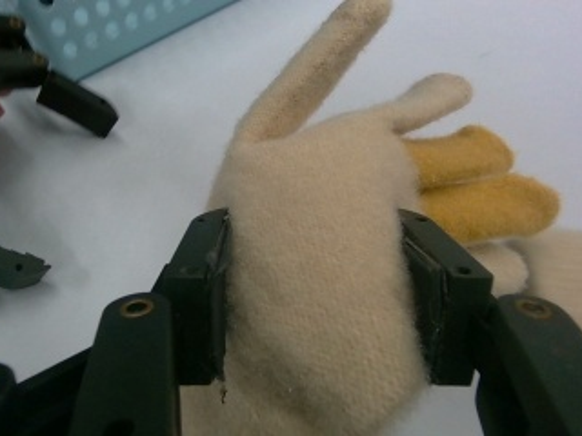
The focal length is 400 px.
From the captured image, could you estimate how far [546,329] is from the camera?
6.3cm

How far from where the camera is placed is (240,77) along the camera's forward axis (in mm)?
255

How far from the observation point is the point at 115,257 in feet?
0.597

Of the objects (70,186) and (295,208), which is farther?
(70,186)

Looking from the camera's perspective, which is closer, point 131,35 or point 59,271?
point 59,271

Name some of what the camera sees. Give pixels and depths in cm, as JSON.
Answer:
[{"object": "cream knitted fabric glove", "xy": [317, 273], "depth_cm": 8.3}]

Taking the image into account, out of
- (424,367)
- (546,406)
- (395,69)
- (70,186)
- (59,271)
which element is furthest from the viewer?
(395,69)

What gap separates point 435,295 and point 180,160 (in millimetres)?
172

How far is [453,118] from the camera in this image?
0.228 metres

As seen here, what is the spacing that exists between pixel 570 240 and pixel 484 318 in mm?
112

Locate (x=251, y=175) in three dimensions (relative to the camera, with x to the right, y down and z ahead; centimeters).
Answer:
(-1.0, -1.1, 9.9)

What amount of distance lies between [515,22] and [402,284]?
0.933 ft

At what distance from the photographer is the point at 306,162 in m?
0.098

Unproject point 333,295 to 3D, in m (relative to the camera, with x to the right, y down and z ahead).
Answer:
(0.008, 0.016, 0.080)

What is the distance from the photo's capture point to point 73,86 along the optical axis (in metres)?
0.203

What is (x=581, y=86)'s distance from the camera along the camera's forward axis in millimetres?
242

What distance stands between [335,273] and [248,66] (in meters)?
0.215

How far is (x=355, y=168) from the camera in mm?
97
